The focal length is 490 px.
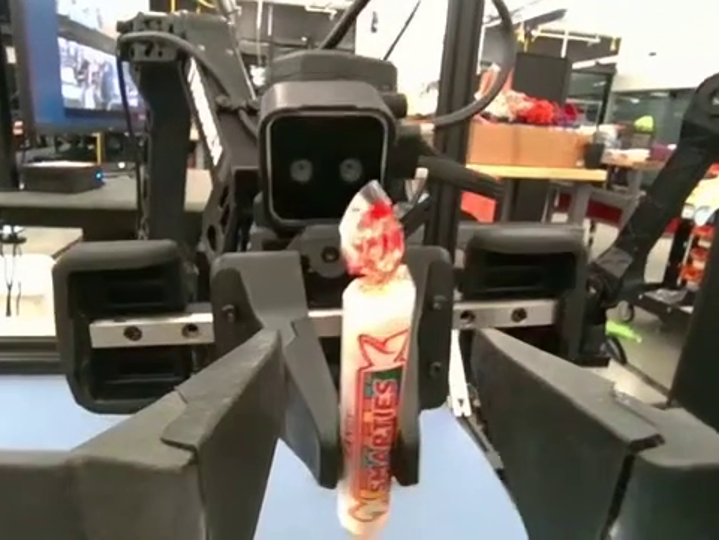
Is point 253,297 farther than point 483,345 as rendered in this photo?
Yes

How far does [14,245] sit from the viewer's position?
1019 millimetres

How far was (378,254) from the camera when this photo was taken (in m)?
0.082

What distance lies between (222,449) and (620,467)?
52 millimetres

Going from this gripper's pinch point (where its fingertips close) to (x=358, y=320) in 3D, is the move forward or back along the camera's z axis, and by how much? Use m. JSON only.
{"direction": "back", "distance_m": 0.024}

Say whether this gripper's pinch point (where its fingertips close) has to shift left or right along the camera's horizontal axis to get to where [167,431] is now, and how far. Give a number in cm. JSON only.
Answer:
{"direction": "left", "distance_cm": 3.0}

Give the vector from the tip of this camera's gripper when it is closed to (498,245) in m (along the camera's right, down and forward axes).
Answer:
(0.044, -0.029, 0.066)

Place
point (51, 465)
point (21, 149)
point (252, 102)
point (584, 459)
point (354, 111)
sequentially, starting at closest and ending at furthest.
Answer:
point (51, 465)
point (584, 459)
point (354, 111)
point (252, 102)
point (21, 149)

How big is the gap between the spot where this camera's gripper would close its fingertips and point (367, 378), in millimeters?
20

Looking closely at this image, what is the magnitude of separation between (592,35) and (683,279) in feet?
9.568

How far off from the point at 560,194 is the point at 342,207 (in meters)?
2.981

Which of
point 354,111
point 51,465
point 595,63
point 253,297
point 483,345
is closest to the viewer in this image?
point 51,465

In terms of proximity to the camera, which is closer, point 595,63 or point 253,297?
point 253,297

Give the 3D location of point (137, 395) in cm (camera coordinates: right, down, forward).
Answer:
(-8.2, 4.6, 17.5)

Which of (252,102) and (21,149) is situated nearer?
(252,102)

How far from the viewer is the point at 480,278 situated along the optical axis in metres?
0.188

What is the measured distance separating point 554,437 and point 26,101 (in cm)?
101.1

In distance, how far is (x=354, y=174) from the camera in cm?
18.1

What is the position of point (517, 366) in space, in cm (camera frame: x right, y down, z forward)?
(2.8, 1.7, 8.8)

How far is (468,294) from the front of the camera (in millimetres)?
191

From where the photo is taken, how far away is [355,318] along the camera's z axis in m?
0.086

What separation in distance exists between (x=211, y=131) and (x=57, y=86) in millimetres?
746

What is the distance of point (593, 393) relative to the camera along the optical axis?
0.075 m

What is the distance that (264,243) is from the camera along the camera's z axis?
0.185m

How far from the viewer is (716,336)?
1981 mm

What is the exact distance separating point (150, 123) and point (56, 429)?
1.059 feet

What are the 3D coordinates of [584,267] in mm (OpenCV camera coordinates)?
(83, -1, 183)
